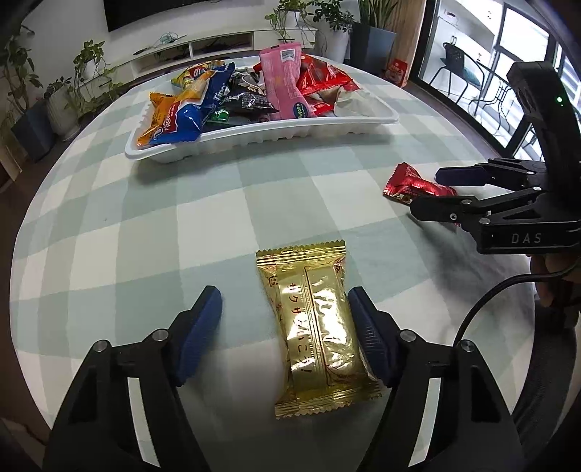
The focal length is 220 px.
Q: distance between the gold snack packet at [316, 334] and the white tray at [254, 138]? Use cm. Answer: About 17.7 cm, straight-line.
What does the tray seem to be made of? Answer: The tray seems to be made of plastic.
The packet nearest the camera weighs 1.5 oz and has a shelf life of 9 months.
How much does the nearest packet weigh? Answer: The nearest packet weighs 1.5 oz.
Quick sanity check: pixel [133, 98] more than 12 cm out from the camera? Answer: yes
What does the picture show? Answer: A black gripper is around a gold packet on a checked tablecloth, while another black gripper holds a red packet near a white tray of colorful packets, with plants in the background.
